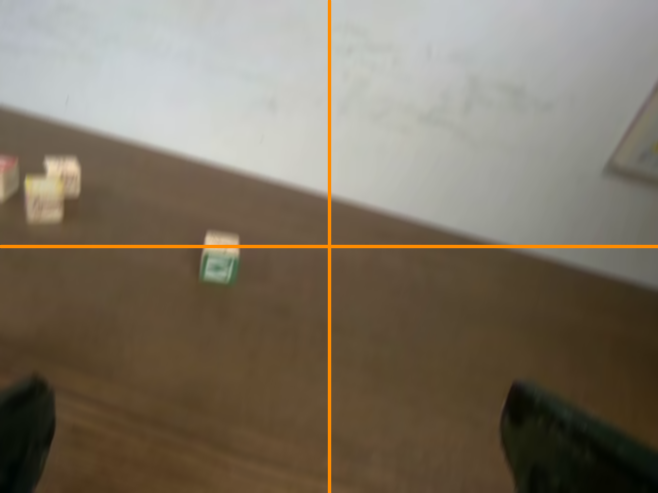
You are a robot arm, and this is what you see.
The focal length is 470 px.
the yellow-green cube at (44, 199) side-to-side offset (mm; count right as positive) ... -209
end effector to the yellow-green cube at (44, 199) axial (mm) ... 319
